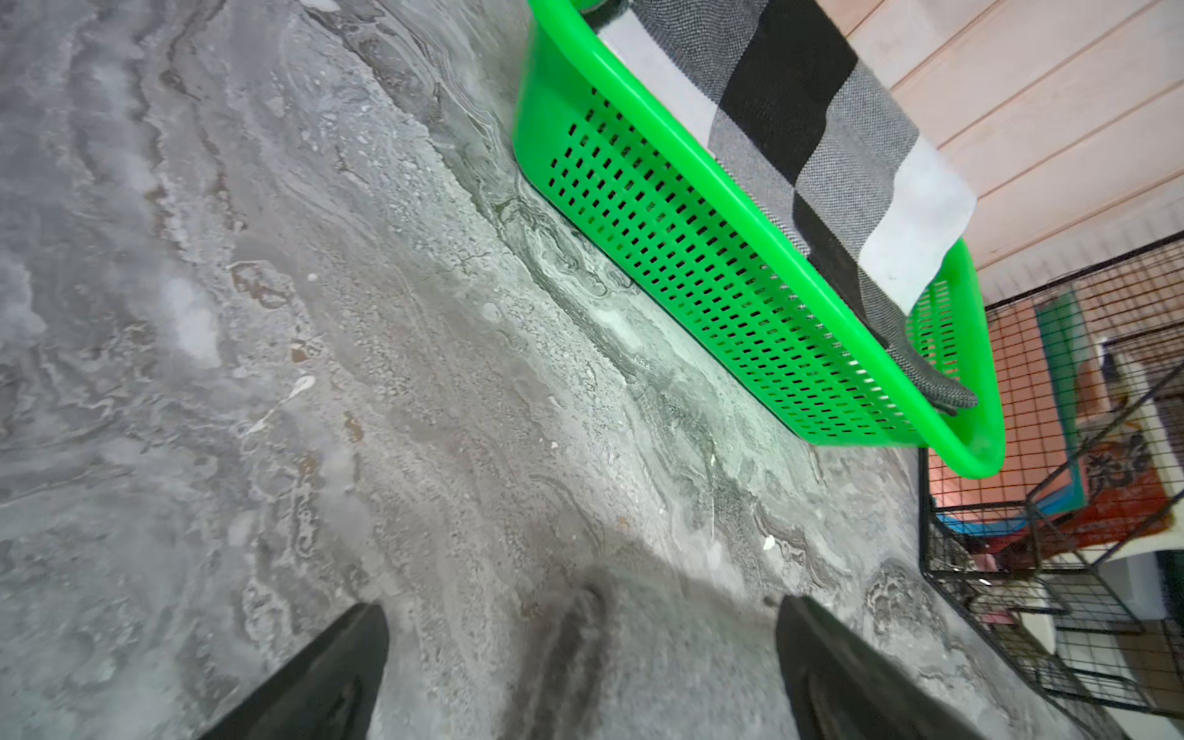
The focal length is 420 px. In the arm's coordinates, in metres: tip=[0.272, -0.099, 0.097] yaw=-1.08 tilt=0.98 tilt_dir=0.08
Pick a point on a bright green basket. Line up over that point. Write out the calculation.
Bright green basket: at (610, 158)
Going straight down, the gripper lands at: (468, 591)
Error right in the image: about 0.032 m
Error up in the image: about 0.177 m
Image right, in the arm's axes = (cos(yaw), sin(yaw)) = (cos(-1.08), sin(-1.08)) = (0.471, -0.882)
Image up, in the arm's axes = (-sin(yaw), cos(yaw)) = (0.882, 0.471)
Move = error right * image right + error up * image up = 0.032 * (0.471, -0.882) + 0.177 * (0.882, 0.471) = (0.171, 0.055) m
Target = tip + move = (0.272, -0.099) + (0.171, 0.055) = (0.443, -0.044) m
Distance to move = sqrt(0.171^2 + 0.055^2) = 0.180 m
Lined up to begin with (within 0.02 m)? 0.180 >= 0.02, so no
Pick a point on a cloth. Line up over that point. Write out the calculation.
Cloth: at (754, 70)
Going straight down, the gripper lands at: (468, 591)
Error right in the image: about 0.137 m
Error up in the image: about 0.292 m
Image right, in the arm's axes = (cos(yaw), sin(yaw)) = (cos(-1.08), sin(-1.08)) = (0.471, -0.882)
Image up, in the arm's axes = (-sin(yaw), cos(yaw)) = (0.882, 0.471)
Move = error right * image right + error up * image up = 0.137 * (0.471, -0.882) + 0.292 * (0.882, 0.471) = (0.322, 0.017) m
Target = tip + move = (0.272, -0.099) + (0.322, 0.017) = (0.594, -0.082) m
Distance to move = sqrt(0.322^2 + 0.017^2) = 0.322 m
Lined up to begin with (within 0.02 m)? 0.322 >= 0.02, so no
